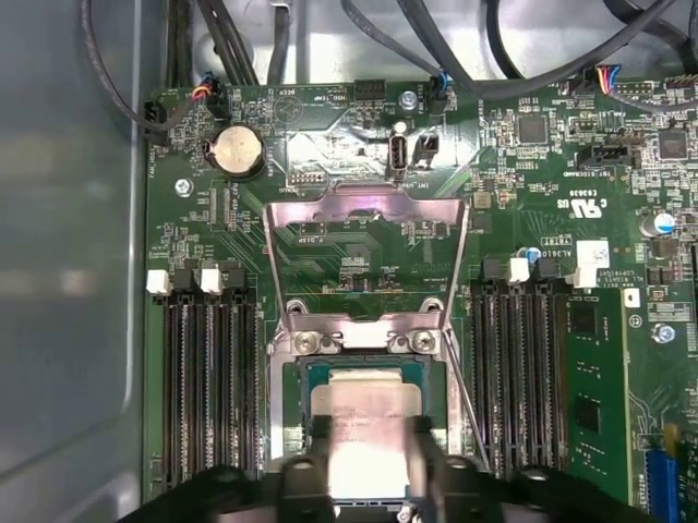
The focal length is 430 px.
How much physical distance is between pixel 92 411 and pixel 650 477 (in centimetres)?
21.0

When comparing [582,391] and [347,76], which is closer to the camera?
[582,391]

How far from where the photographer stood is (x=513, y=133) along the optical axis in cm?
18.0

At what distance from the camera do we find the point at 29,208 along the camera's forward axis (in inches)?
4.69

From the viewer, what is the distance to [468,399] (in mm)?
171

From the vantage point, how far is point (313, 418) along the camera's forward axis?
151 mm

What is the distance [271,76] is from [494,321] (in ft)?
0.478

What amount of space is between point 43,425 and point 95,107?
10.6cm

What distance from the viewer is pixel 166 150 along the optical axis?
0.597 feet

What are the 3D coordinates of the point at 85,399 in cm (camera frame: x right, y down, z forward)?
(-8.7, 4.4, 14.3)

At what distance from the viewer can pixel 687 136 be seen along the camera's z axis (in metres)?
0.178

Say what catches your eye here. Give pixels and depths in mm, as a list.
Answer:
- cpu (365, 405): 165 mm
- motherboard (610, 359): 145 mm

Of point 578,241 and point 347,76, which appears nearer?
point 578,241

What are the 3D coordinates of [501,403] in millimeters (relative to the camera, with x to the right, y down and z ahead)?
(61, 54, 170)

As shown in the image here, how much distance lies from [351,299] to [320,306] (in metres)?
0.013

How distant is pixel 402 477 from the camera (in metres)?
0.163

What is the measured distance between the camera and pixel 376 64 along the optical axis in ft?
0.644

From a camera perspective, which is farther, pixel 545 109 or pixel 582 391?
pixel 545 109
